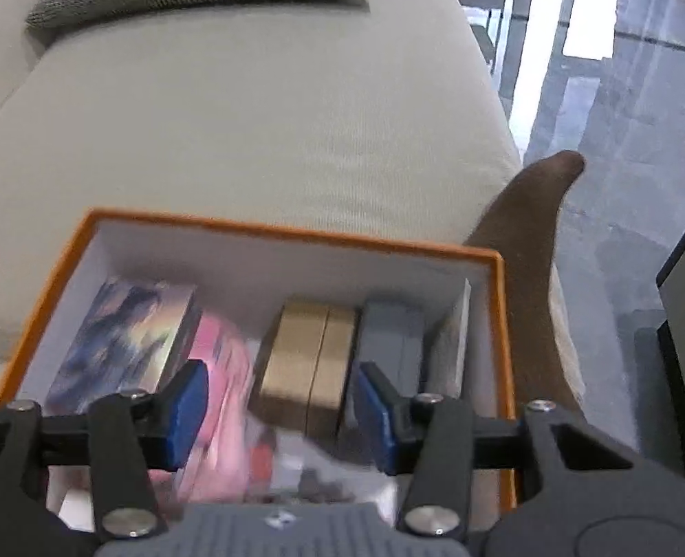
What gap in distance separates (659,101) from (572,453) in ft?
4.925

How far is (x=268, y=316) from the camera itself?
0.275m

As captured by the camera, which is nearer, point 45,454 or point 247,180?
point 45,454

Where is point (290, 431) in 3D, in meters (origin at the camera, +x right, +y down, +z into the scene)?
(-0.025, 0.077, 0.254)

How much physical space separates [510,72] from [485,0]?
521 mm

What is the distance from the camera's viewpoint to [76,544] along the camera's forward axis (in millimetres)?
49

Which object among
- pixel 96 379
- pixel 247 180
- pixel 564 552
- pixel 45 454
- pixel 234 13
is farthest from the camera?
pixel 234 13

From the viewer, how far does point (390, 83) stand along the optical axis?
0.478m

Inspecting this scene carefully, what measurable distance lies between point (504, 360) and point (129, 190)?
31.4 cm

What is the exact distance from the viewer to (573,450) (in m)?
0.079

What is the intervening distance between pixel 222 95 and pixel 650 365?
734mm

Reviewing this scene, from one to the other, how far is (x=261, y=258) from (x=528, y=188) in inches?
8.88

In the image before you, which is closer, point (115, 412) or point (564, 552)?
point (564, 552)

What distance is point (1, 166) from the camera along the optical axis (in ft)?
1.387

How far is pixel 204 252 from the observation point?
23.9 centimetres

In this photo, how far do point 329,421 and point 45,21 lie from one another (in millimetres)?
690

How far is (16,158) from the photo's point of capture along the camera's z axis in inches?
16.81

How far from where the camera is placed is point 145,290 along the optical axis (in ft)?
0.815

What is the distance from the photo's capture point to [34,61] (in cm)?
58.9

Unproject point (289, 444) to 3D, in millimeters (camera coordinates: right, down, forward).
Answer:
(-25, 83, 250)

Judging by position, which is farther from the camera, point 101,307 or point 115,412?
point 101,307

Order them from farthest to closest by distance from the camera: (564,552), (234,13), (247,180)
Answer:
(234,13) > (247,180) > (564,552)

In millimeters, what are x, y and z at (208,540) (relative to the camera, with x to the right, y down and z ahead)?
(-15, 31, 54)
